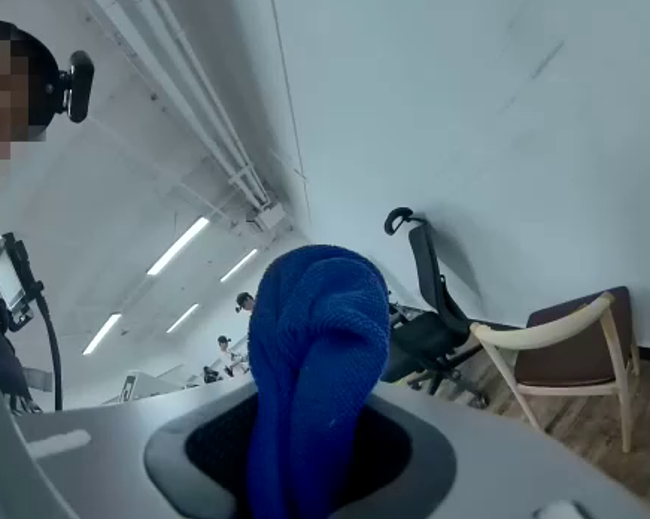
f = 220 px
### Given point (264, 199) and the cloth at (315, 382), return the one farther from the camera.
Point (264, 199), by depth.

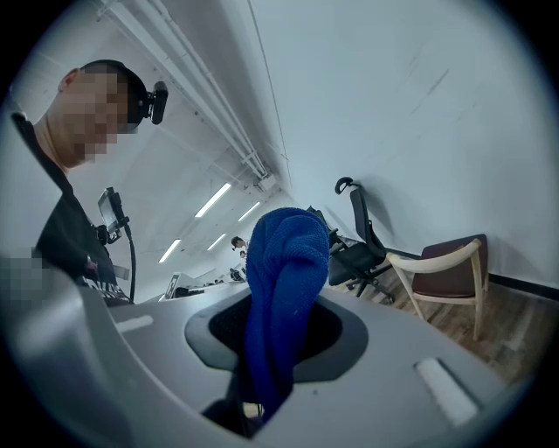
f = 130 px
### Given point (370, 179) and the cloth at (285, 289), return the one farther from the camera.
Point (370, 179), by depth.

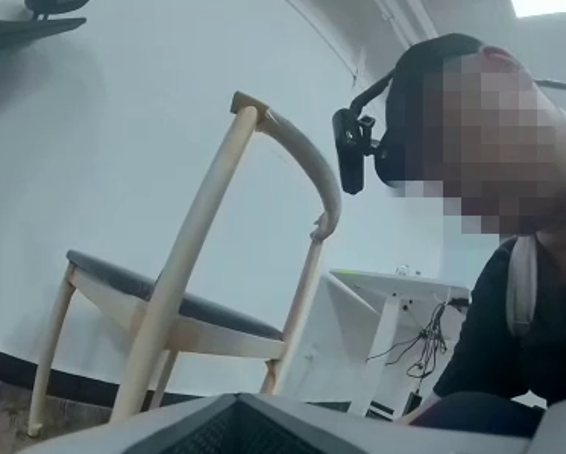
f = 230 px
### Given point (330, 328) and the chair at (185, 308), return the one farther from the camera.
Point (330, 328), by depth.

